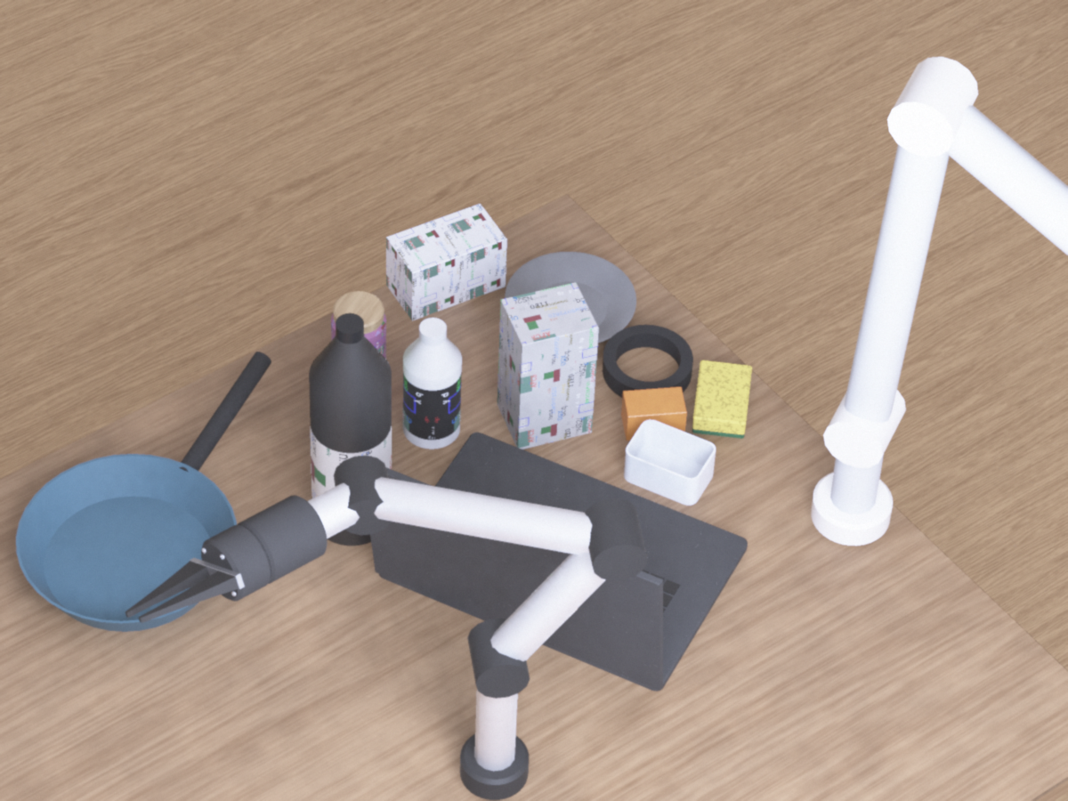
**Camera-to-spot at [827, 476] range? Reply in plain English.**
Approximately 12.5 ft.

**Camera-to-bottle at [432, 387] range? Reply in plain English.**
Approximately 12.4 ft.

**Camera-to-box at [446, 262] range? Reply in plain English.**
Approximately 12.9 ft.

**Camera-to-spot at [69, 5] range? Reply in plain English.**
Approximately 18.2 ft.

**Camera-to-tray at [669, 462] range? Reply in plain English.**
Approximately 12.6 ft.

